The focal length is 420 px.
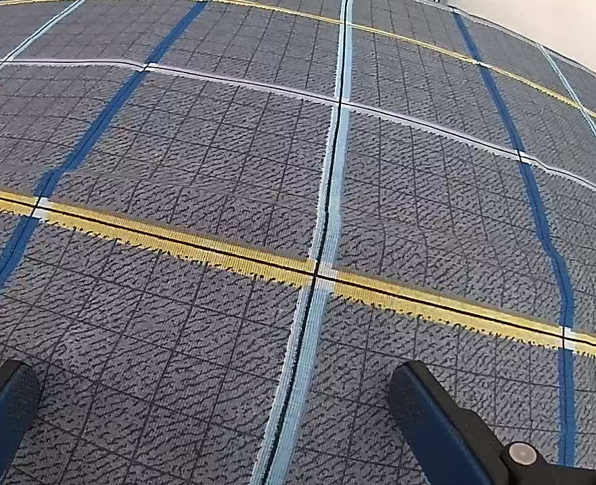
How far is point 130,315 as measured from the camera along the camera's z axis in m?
0.12

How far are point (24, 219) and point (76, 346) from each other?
5.8 centimetres

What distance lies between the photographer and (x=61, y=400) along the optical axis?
0.10 metres

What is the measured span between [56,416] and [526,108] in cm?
30.2

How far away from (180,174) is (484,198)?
13.3cm

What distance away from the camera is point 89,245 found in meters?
0.13

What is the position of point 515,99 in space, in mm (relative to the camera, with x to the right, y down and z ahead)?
(153, -95, 246)

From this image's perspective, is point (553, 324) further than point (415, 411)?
Yes

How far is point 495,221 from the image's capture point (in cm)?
16.8

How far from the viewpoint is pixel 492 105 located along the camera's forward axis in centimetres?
23.2

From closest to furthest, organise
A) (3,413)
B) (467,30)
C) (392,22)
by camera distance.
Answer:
(3,413)
(392,22)
(467,30)

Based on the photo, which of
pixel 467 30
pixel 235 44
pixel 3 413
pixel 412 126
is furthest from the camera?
pixel 467 30

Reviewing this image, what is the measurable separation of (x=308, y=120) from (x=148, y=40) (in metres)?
0.12

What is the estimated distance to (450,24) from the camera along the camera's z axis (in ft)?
1.01

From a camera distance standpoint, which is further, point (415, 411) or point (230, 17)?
point (230, 17)

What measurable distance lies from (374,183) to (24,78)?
19.5cm

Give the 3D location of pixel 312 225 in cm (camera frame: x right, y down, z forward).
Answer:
(0.5, -0.6, 14.9)

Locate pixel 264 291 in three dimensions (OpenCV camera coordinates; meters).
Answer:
(-0.011, 0.015, 0.130)

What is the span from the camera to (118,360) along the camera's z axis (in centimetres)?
10.8

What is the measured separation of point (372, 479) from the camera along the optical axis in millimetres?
101

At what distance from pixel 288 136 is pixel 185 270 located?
79 mm

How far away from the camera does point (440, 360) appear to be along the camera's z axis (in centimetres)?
12.6

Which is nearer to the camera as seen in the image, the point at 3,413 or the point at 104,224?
the point at 3,413
